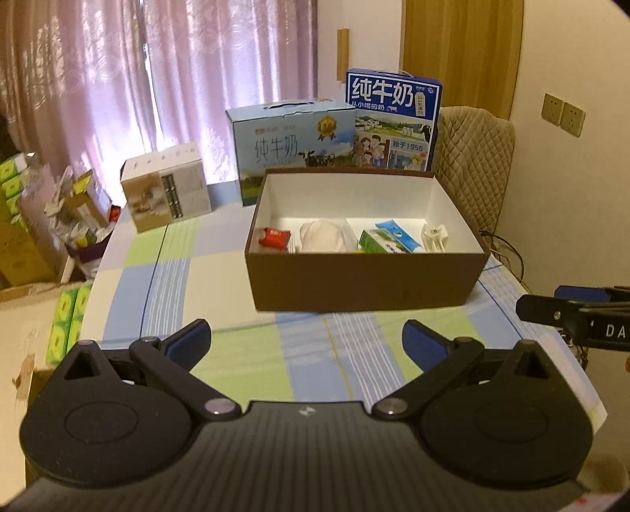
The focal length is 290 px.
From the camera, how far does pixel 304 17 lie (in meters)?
1.080

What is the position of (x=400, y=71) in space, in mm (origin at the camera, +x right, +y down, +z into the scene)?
(246, -472, 644)

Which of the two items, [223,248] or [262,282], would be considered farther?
[223,248]

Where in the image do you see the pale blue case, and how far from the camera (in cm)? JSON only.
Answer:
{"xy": [291, 150], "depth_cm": 59.8}

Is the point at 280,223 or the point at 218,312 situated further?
the point at 280,223

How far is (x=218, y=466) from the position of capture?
0.041 m

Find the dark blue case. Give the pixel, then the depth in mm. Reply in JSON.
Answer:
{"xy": [394, 122], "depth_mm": 625}

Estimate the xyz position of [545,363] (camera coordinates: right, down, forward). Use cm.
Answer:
(7.6, 3.6, 6.5)

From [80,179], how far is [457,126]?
1.360m

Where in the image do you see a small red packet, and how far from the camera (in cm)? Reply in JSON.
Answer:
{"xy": [275, 237], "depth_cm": 46.2}

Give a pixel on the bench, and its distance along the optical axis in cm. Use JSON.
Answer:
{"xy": [165, 276], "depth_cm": 48.3}

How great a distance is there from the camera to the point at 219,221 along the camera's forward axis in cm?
60.6

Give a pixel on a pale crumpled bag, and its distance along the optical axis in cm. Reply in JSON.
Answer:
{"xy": [323, 235], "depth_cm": 44.1}

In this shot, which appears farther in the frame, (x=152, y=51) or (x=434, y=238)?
(x=152, y=51)

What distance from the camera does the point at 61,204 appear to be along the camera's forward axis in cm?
81.2

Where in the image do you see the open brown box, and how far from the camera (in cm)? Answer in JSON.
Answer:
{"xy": [366, 282], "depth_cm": 38.4}

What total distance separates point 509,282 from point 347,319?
12.97 inches

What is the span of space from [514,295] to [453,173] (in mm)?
488

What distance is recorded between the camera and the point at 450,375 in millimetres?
70

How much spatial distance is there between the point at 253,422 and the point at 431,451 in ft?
0.123

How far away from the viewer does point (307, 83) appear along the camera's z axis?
1.327m

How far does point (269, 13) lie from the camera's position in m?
1.054

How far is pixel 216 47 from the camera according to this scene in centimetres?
113.5
